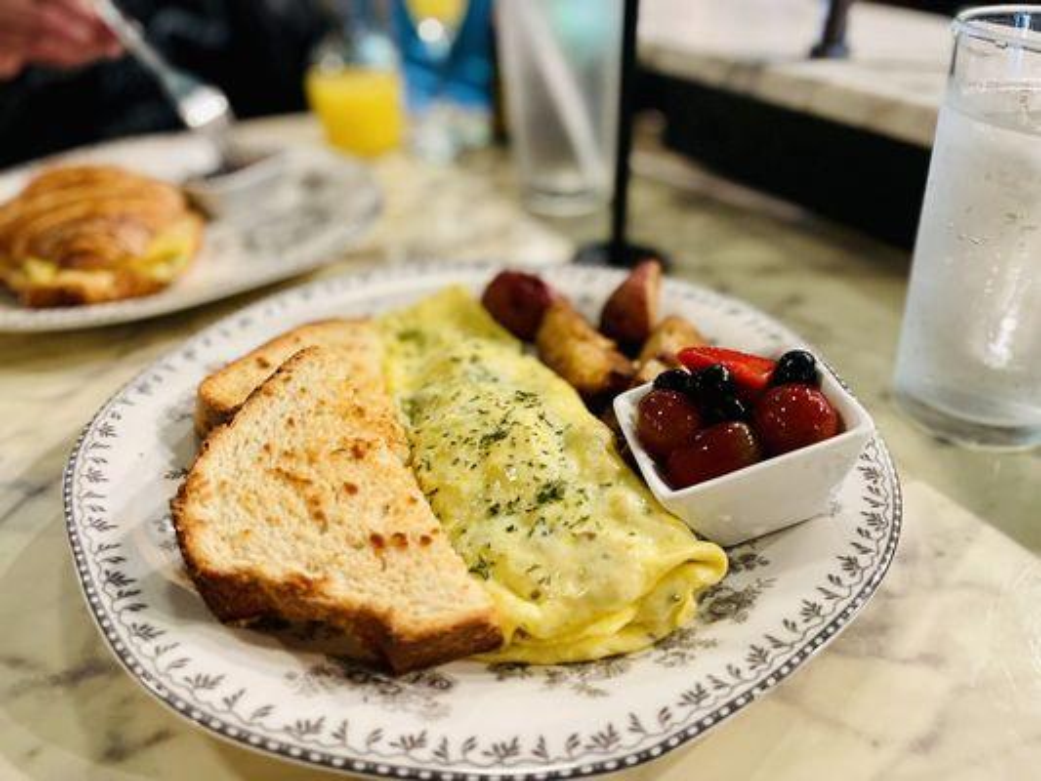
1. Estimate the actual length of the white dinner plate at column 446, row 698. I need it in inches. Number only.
9.0
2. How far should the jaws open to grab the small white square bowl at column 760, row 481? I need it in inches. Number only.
2.6
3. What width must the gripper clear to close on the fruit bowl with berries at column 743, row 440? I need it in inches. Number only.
3.1
